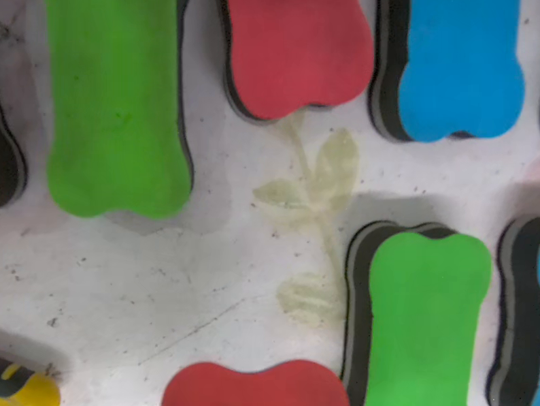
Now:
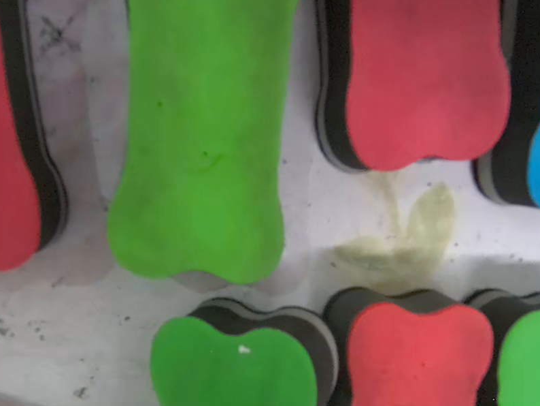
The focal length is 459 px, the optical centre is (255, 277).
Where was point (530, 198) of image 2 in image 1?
[405, 133]
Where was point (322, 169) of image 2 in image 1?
[234, 124]
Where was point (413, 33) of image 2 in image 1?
[280, 0]
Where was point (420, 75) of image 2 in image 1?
[291, 35]
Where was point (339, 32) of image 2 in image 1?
[223, 5]
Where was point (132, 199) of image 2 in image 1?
[63, 155]
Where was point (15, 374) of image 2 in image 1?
out of view
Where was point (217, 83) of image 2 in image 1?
[120, 56]
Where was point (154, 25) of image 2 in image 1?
[65, 15]
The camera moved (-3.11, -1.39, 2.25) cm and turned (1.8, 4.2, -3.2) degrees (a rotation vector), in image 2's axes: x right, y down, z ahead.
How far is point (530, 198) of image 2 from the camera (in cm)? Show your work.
Match in image 1: (405, 133)
Lens distortion: small, but non-square pixels can throw off triangulation
Depth ≈ 11.0 cm
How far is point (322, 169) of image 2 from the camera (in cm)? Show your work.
Match in image 1: (234, 124)
Lens distortion: small, but non-square pixels can throw off triangulation
Depth ≈ 11.7 cm
